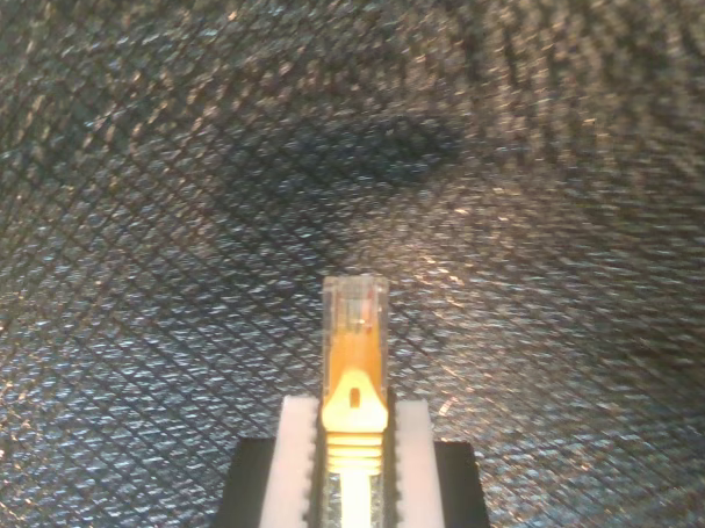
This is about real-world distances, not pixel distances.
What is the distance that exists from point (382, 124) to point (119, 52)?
0.126 m

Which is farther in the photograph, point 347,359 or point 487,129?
point 487,129

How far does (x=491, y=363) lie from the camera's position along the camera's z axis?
12.93 inches

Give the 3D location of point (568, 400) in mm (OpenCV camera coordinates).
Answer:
(100, 63, 328)

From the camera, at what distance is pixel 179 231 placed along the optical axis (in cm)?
33.1

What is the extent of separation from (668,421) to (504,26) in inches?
7.81

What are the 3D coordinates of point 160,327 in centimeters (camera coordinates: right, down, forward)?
(-8.9, 3.0, 33.1)

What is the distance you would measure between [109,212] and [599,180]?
0.751ft

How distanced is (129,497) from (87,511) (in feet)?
0.492

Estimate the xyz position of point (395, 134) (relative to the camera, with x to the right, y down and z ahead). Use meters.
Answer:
(0.020, -0.061, 0.330)

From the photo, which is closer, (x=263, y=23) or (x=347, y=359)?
(x=347, y=359)

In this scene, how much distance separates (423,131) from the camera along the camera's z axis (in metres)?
0.330

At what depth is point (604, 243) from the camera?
1.084 feet

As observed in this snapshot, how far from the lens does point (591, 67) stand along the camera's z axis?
13.00 inches

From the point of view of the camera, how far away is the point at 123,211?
332mm

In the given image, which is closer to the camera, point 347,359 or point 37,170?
point 347,359

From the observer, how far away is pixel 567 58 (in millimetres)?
330

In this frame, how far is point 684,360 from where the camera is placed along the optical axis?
1.080ft

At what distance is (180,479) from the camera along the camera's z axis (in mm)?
328

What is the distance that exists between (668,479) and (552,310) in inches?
3.68

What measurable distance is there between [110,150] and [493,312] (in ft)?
0.633
